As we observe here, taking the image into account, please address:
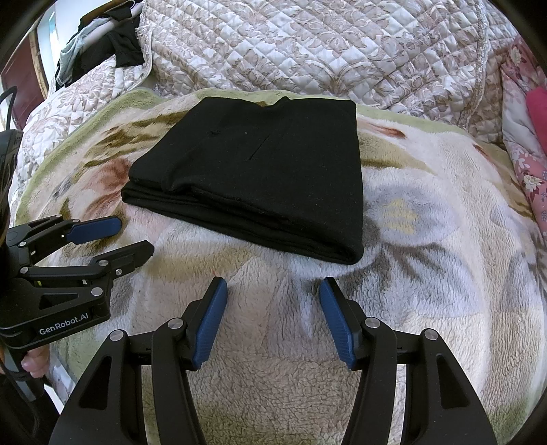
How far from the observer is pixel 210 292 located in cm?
10.0

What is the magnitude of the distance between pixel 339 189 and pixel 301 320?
0.275ft

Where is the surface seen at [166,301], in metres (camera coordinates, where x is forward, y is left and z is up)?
(0.114, 0.066, -0.045)

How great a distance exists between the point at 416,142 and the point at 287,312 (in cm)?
26.8

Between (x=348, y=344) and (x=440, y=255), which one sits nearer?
(x=348, y=344)

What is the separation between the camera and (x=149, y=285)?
122 mm

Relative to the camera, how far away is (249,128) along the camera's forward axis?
0.195 metres

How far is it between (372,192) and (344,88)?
0.911 ft

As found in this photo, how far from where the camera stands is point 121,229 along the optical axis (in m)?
0.157

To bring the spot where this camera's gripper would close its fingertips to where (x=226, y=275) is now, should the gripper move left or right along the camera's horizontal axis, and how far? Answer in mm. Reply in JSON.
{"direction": "left", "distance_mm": 30}

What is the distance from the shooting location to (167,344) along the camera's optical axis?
0.200 ft

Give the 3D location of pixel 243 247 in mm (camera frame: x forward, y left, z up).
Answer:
(138, 19, -12)

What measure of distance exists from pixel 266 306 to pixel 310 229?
0.162ft

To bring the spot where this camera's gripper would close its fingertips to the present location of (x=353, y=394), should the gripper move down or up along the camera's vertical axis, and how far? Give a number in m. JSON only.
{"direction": "down", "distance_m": 0.047}

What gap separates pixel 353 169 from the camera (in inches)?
5.61

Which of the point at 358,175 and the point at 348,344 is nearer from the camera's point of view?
the point at 348,344

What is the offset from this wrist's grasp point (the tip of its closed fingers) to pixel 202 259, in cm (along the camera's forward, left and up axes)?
(0.4, 4.7, 1.6)

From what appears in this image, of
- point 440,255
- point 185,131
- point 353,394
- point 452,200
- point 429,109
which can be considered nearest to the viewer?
point 353,394

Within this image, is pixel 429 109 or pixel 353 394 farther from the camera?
pixel 429 109

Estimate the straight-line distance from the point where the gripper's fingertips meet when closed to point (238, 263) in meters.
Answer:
0.027

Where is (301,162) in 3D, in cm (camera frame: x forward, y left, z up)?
(15.0, -2.1, 5.0)

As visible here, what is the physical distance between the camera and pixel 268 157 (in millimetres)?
158

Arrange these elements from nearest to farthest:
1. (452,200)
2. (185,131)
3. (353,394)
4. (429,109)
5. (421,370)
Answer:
(421,370) → (353,394) → (452,200) → (185,131) → (429,109)

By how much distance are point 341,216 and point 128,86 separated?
59.3 centimetres

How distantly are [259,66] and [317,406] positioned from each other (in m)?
0.483

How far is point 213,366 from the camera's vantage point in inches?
3.59

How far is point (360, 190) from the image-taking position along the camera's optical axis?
5.23 inches
